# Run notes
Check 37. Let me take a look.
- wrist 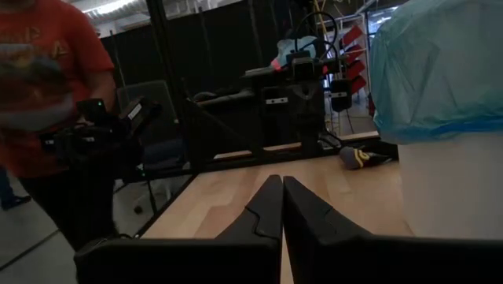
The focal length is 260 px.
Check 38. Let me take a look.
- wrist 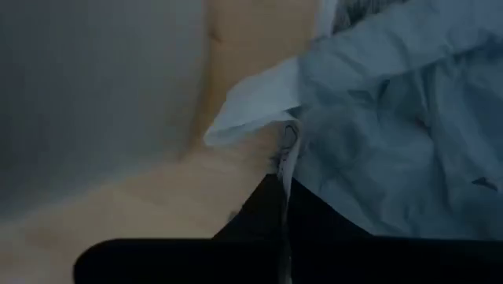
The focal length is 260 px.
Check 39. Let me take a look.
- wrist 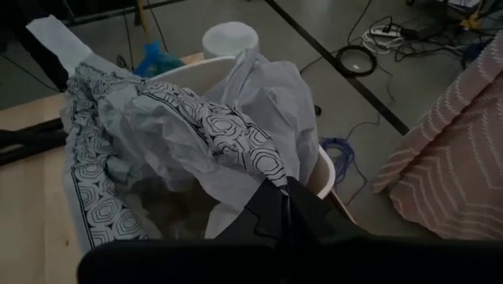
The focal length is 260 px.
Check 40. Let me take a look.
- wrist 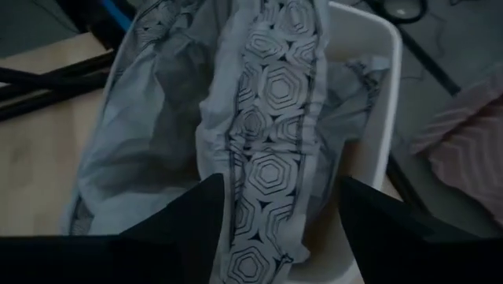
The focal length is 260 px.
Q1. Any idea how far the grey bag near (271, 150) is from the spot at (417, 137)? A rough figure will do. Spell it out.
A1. one hundred twenty-three centimetres

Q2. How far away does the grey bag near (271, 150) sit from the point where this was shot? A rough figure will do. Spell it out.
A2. twelve centimetres

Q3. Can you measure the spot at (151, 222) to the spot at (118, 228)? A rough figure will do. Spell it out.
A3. eleven centimetres

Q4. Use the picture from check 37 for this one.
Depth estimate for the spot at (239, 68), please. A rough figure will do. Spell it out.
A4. two hundred sixty-seven centimetres

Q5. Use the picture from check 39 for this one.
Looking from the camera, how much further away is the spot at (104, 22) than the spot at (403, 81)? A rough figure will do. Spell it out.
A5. thirty-six centimetres

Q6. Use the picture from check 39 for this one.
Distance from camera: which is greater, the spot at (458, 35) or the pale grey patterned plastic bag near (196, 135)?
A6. the spot at (458, 35)

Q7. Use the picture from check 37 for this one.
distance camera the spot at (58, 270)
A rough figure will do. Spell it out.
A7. one hundred seventy-two centimetres

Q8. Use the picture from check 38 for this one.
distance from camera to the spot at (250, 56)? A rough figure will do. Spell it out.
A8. eighteen centimetres

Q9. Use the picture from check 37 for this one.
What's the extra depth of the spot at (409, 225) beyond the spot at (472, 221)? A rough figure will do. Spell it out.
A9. fourteen centimetres

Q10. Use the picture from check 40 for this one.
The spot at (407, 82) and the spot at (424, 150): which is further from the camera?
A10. the spot at (407, 82)

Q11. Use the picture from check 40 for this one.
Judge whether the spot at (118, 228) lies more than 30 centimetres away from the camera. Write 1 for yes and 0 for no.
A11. 0

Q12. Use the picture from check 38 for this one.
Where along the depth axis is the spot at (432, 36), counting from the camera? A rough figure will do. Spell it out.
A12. thirteen centimetres

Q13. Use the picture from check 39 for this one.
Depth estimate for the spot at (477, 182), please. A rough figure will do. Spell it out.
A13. eighty-three centimetres

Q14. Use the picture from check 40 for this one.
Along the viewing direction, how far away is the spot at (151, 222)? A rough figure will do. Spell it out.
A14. seven centimetres

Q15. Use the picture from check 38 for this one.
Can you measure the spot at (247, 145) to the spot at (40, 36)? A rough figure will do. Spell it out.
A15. nineteen centimetres

